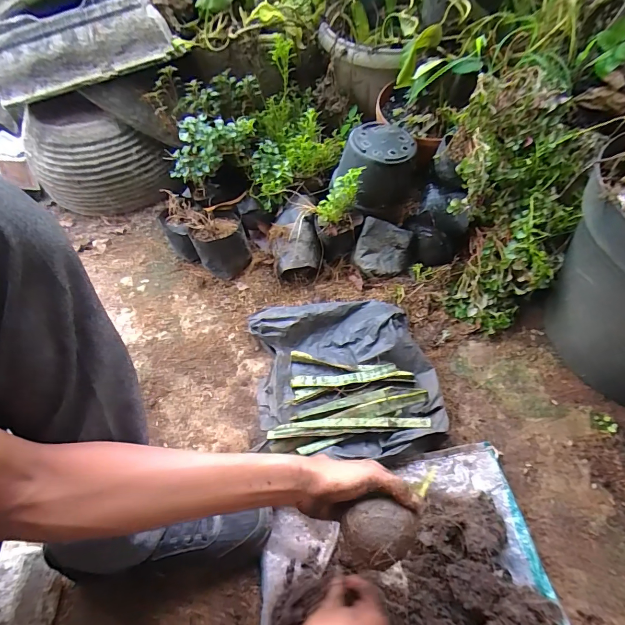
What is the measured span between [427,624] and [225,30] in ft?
3.519

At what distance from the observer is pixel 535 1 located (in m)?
0.690

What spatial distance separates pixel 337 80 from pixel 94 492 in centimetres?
91.9

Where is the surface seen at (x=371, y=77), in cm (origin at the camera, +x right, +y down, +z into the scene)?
(13.3, -52.6, 82.8)

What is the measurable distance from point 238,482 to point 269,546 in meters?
0.196

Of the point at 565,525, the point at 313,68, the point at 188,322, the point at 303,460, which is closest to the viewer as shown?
the point at 303,460

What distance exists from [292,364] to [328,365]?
0.063 m

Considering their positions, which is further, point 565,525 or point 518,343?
point 518,343

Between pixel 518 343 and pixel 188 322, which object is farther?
pixel 188 322

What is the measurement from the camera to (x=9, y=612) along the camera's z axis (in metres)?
0.387

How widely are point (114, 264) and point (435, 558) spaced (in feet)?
2.649

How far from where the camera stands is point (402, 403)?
1.852 ft

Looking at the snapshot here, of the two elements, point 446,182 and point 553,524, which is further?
point 446,182

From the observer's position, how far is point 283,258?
705 millimetres

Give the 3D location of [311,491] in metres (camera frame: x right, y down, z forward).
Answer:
(-0.001, 0.173, 0.355)

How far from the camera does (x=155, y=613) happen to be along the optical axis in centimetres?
45.1

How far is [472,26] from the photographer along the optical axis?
65.1cm

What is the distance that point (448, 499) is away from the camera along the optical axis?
19.18 inches

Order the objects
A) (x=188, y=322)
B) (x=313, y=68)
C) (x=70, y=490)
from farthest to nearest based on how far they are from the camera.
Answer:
(x=313, y=68) → (x=188, y=322) → (x=70, y=490)

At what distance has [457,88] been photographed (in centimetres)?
76.2

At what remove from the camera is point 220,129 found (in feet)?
2.501

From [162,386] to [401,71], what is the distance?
759 mm

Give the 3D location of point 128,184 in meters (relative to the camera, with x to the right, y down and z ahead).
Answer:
(-0.444, -0.309, 0.890)
